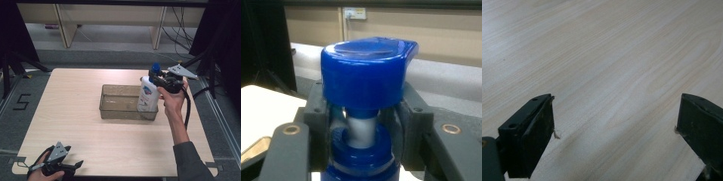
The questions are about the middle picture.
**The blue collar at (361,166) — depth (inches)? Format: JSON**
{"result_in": 3.3}

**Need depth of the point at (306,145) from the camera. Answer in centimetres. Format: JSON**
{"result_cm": 6.3}

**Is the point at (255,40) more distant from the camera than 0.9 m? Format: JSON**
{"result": true}

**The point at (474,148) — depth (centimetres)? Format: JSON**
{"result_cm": 6.6}

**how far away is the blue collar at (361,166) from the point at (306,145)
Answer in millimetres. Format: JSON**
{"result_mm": 29}

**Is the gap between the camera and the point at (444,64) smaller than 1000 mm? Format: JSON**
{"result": false}

